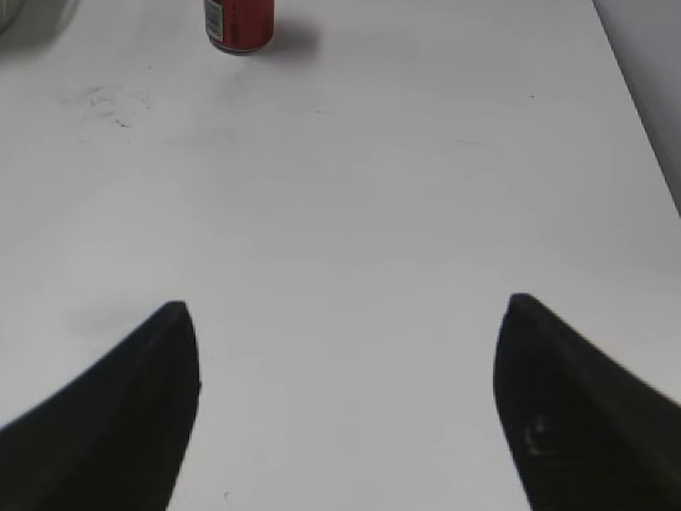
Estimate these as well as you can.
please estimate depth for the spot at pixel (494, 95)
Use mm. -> 500
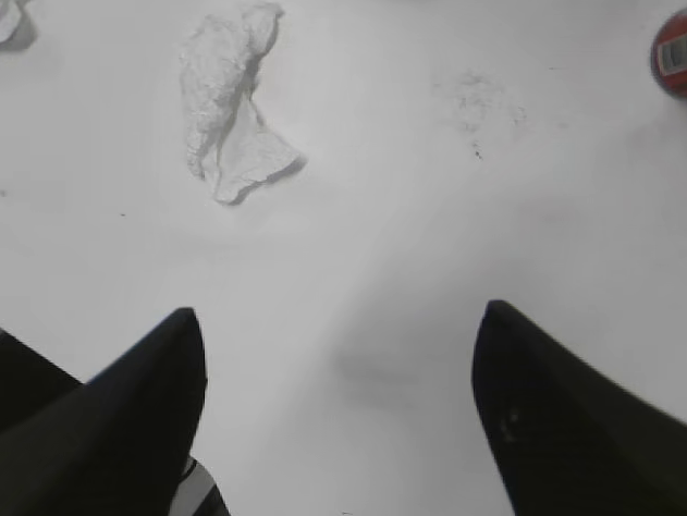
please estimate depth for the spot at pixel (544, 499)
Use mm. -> 89
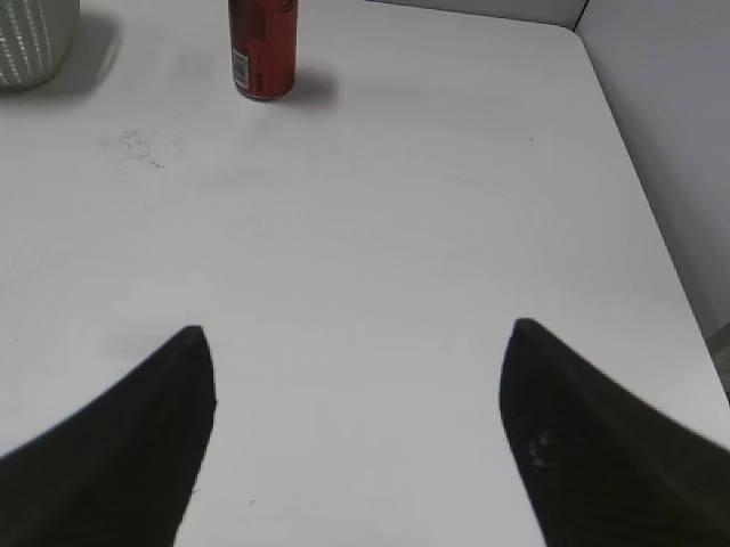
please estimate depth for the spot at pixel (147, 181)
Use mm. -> 424
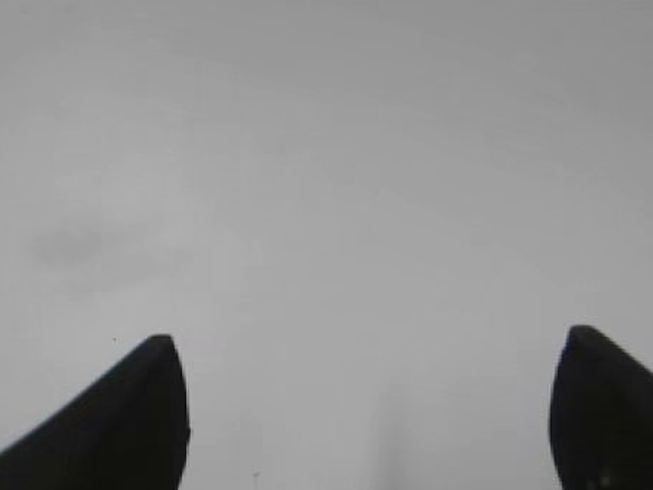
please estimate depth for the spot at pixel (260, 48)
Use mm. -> 321
